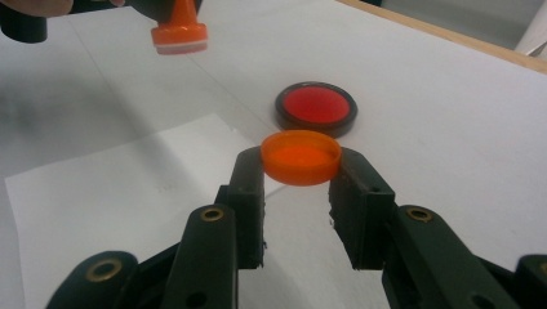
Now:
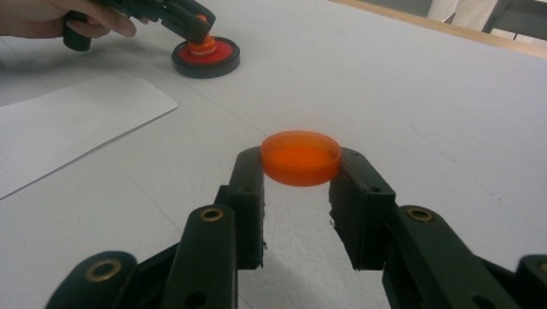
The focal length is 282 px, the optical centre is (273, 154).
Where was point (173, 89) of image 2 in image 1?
hidden
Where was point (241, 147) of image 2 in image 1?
hidden
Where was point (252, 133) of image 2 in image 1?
hidden
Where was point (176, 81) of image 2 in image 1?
hidden
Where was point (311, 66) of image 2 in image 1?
[447, 137]
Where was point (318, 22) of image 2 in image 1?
[439, 69]
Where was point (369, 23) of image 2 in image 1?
[507, 77]
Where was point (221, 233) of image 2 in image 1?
on the gripper
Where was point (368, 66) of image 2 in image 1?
[526, 146]
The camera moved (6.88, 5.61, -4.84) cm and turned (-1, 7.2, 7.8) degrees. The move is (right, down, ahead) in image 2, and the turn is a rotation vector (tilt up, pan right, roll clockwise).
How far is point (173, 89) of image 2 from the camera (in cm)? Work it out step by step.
Match in image 1: hidden, so can't triangulate
Depth ≈ 25.8 cm
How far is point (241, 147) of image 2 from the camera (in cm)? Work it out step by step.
Match in image 1: hidden, so can't triangulate
Depth ≈ 20.5 cm
